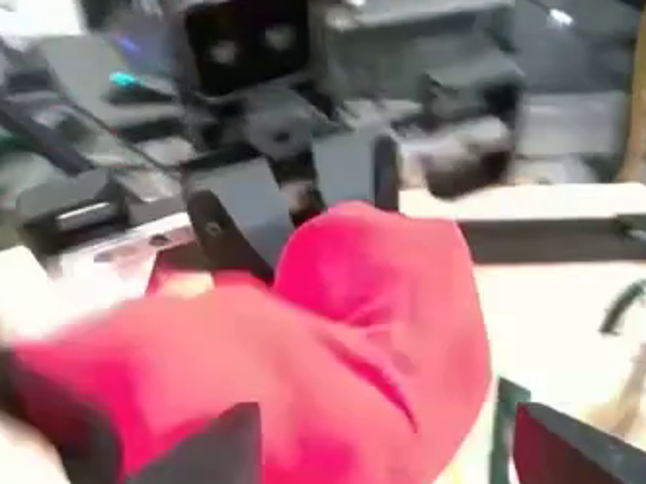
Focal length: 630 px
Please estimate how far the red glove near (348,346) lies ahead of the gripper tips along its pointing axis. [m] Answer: 0.036 m
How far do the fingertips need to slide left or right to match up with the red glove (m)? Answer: 0.009 m to the left
